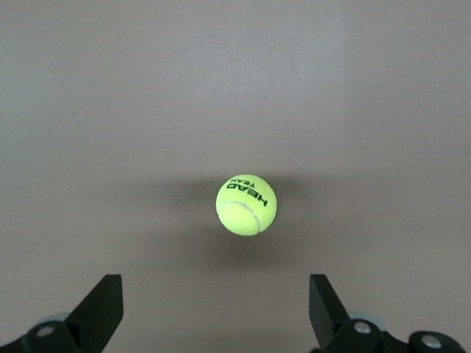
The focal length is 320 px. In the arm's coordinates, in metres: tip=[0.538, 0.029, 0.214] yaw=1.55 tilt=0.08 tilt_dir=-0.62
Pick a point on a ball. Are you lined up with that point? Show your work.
Ball: at (246, 205)
Where the gripper would land: (234, 195)
Error right in the picture ≈ 0.013 m
Error up in the picture ≈ -0.009 m
Picture right, in the arm's axes = (cos(yaw), sin(yaw)) = (cos(1.55), sin(1.55)) = (0.021, 1.000)
Picture up, in the arm's axes = (-sin(yaw), cos(yaw)) = (-1.000, 0.021)
Move = error right · picture right + error up · picture up = 0.013 · (0.021, 1.000) + (-0.009) · (-1.000, 0.021) = (0.009, 0.013) m
Goal = tip + move = (0.538, 0.029) + (0.009, 0.013) = (0.547, 0.042) m
Length of the move = √(0.009² + 0.013²) = 0.016 m
Lined up (within 0.02 m)? 0.016 < 0.02, so yes
